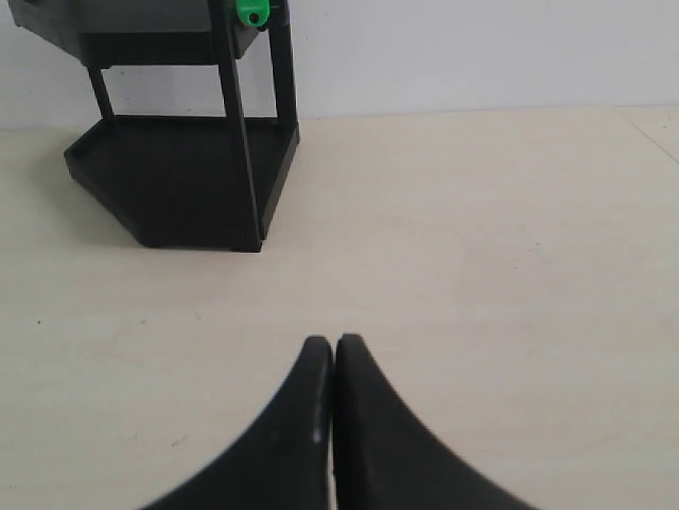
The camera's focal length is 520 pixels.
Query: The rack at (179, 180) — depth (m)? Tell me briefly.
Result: Roughly 0.534m from the viewpoint.
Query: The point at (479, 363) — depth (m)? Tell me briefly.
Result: Roughly 0.344m from the viewpoint.
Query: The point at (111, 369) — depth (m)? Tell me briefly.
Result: Roughly 0.352m from the viewpoint.
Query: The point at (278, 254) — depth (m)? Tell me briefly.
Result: Roughly 0.447m from the viewpoint.
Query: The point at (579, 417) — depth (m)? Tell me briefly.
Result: Roughly 0.310m from the viewpoint.
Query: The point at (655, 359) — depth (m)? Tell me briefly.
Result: Roughly 0.343m from the viewpoint.
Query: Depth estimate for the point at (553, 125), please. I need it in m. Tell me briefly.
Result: It's 0.636m away.
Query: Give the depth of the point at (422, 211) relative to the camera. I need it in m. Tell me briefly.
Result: The camera is 0.493m from the point at (422, 211).
